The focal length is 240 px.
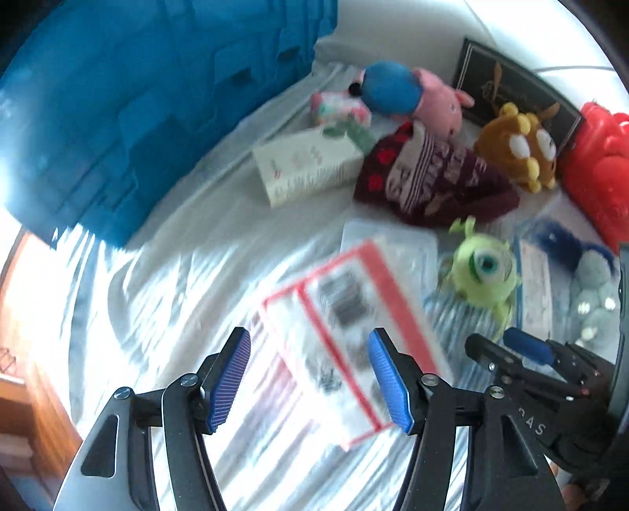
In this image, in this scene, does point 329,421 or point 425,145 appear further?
point 425,145

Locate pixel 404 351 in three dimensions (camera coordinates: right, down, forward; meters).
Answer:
(0.056, 0.049, 0.129)

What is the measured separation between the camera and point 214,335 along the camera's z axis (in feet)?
0.661

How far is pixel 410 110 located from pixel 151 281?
0.431 m

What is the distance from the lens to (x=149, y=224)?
0.855 ft

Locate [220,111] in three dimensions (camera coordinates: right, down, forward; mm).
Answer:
(-120, -211, 260)

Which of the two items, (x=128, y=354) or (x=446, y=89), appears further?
(x=446, y=89)

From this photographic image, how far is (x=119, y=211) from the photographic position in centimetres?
21.0

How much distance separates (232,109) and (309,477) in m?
0.440

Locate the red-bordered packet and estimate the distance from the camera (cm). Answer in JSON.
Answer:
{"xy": [346, 314], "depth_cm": 13.1}

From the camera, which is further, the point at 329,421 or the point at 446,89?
the point at 446,89

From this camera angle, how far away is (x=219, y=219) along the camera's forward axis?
253 mm

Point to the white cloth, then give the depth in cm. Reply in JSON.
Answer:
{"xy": [177, 275], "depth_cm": 22.7}

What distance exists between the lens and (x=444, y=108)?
26.5 cm

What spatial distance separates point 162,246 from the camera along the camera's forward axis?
24.1cm

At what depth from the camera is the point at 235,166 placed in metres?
0.287

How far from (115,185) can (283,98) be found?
0.318 metres

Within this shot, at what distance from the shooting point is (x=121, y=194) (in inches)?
6.84

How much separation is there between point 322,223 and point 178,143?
192 mm
